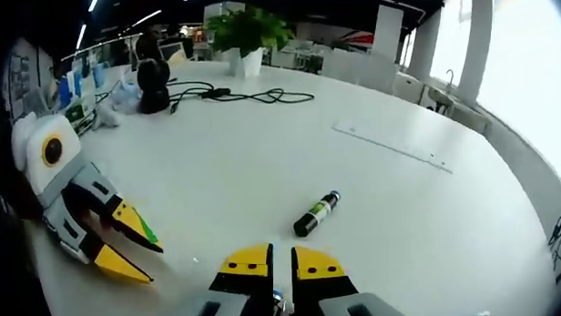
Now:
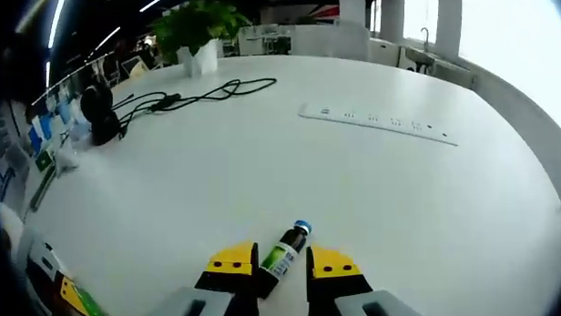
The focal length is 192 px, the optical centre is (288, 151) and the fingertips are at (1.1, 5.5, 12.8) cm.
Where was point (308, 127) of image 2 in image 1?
[337, 140]
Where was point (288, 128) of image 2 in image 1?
[320, 139]
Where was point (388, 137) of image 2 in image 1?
[401, 159]
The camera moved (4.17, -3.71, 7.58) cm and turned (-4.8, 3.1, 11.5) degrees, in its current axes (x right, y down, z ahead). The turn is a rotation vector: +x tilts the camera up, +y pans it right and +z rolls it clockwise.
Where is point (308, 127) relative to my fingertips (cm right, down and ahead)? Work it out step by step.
Same point in image 1: (337, 140)
Lens distortion: too large to triangulate
Depth by eye ≈ 29.2 cm
Right of the camera ≈ 3.1 cm
Down from the camera ≈ -3.8 cm
Offset = (right, down, depth) - fingertips = (3.1, -3.8, 29.2) - (1.1, 5.5, 12.8) = (2.0, -9.3, 16.4) cm
If I closed now, would that point be between the fingertips? no
